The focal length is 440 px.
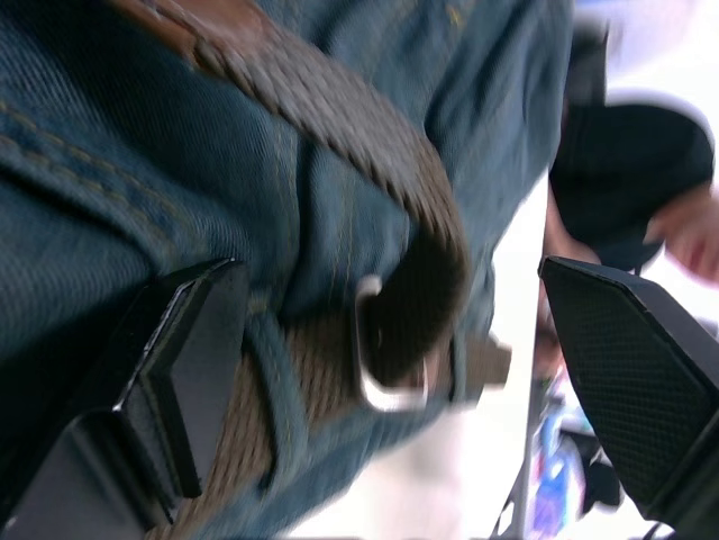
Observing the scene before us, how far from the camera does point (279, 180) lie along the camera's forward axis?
0.10m

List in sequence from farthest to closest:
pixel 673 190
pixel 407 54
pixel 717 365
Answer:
pixel 673 190 → pixel 407 54 → pixel 717 365

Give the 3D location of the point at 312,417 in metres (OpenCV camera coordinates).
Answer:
(-0.011, 0.036, 0.108)

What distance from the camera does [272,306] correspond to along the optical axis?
0.11m

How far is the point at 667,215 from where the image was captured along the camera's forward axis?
890 mm

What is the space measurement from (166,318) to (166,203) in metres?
0.03

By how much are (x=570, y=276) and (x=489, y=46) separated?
0.13 meters

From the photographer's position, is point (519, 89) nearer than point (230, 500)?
No

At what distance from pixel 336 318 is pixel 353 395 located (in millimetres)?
21

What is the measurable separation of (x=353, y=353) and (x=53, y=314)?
0.219 feet

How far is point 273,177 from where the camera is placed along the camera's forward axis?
0.09m

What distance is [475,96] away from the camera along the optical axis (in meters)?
0.18

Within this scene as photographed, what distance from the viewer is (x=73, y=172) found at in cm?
7.1

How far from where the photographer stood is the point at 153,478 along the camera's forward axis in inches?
2.47

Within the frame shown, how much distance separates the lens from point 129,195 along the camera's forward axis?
78mm

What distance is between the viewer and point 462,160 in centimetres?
17.1

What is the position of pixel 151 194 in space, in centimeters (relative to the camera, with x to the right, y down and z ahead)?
(-3.8, -1.4, 8.1)

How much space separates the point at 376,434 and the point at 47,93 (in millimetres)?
128

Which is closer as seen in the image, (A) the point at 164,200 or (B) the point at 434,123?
(A) the point at 164,200

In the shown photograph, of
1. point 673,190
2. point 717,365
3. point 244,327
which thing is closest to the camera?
point 717,365

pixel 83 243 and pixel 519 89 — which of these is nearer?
pixel 83 243

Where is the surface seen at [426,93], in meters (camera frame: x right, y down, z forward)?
(0.023, -0.061, 0.153)
